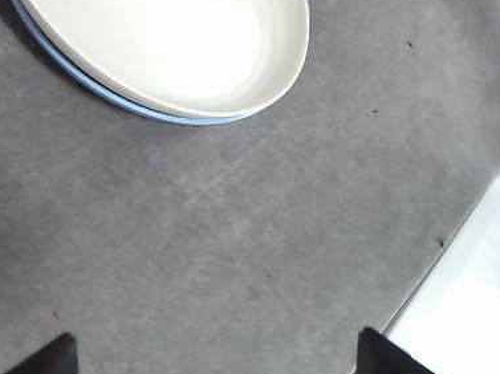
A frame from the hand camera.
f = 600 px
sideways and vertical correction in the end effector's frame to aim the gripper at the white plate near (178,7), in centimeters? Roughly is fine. 3 cm left; 5 cm up
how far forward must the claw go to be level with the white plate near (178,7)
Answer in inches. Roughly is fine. 12 in
